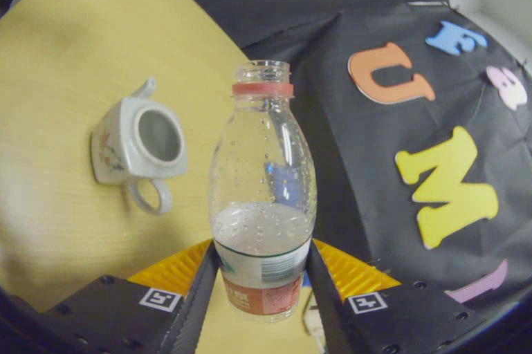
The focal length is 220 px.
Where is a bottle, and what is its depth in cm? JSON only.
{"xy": [263, 187], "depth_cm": 9.9}
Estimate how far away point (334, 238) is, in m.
0.588
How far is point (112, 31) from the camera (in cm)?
21.6
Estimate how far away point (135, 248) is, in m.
0.157
